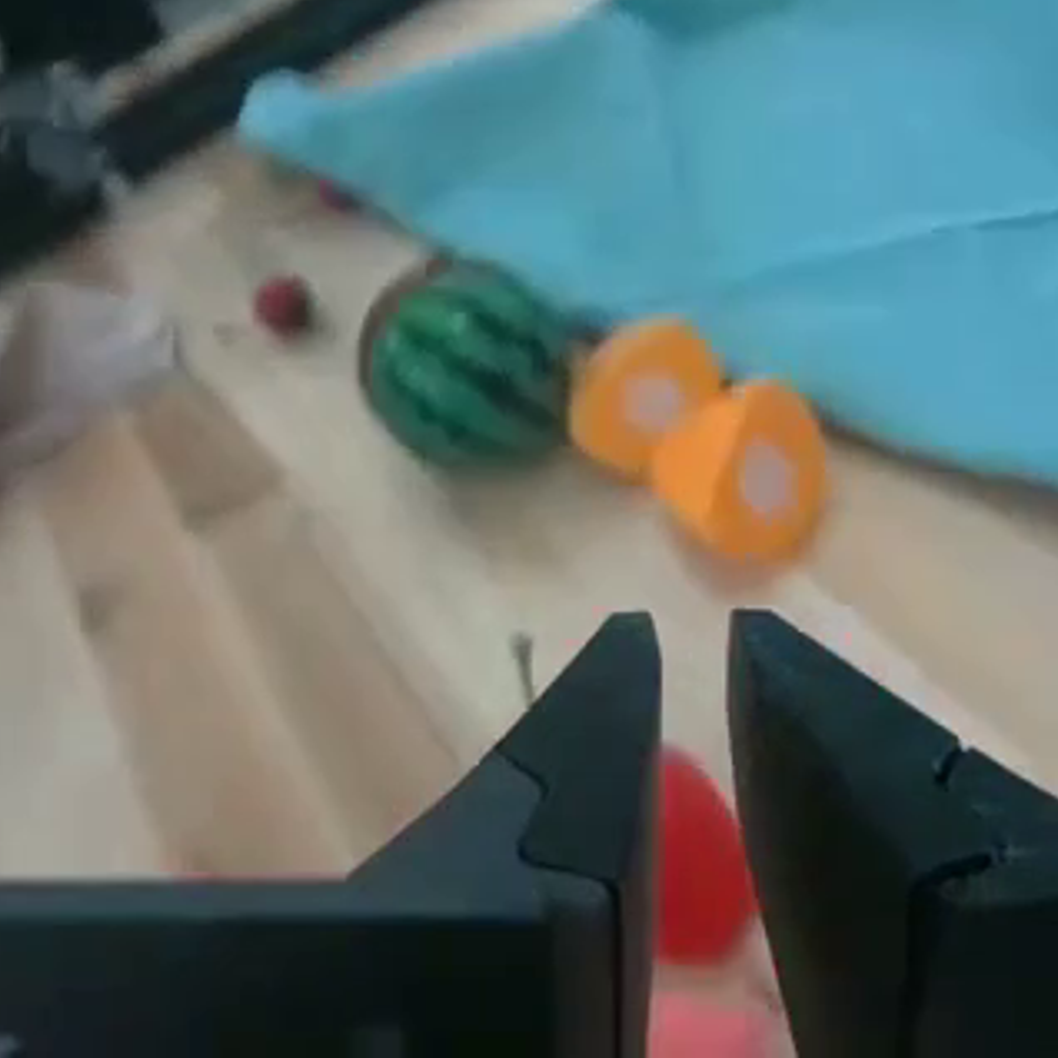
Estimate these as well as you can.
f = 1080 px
Set the gripper width for the green striped ball at (470, 360): how wide is it? Report lengths in meters. ~0.057 meters
Distance of the green striped ball at (470, 360) from the lens? Report lengths in meters. ~0.295 meters
